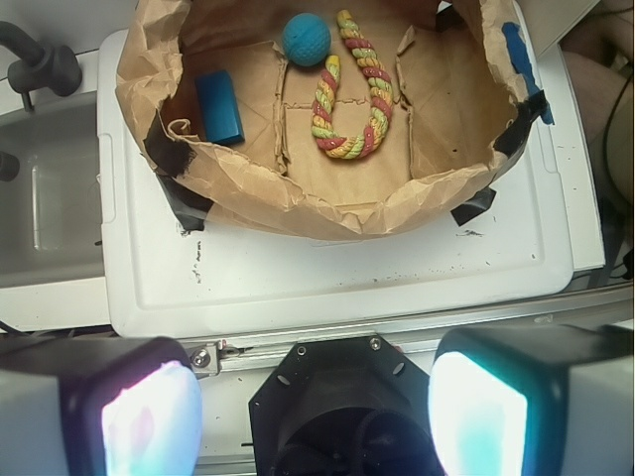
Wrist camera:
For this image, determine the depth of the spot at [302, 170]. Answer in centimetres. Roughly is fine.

28 cm

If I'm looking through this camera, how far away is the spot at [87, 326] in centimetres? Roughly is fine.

31 cm

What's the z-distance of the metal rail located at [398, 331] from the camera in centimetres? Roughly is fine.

28 cm

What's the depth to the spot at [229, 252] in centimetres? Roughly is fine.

29 cm

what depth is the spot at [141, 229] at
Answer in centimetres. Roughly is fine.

29 cm

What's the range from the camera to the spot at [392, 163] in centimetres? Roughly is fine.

28 cm

